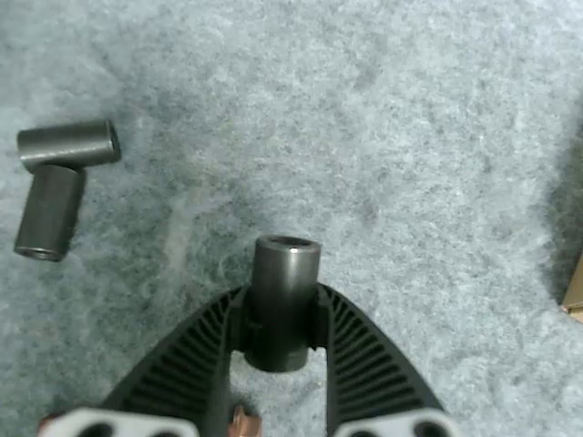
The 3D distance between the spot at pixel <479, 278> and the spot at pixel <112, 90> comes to 7 inches.
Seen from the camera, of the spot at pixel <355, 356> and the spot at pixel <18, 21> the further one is the spot at pixel <18, 21>.
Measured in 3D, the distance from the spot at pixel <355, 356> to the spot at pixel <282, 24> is 7 inches.
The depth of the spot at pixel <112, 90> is 7 inches.
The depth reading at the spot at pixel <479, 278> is 7 inches.
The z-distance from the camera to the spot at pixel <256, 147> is 7 inches.
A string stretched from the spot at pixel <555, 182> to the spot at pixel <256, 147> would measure 6 inches.
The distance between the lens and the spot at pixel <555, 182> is 8 inches.
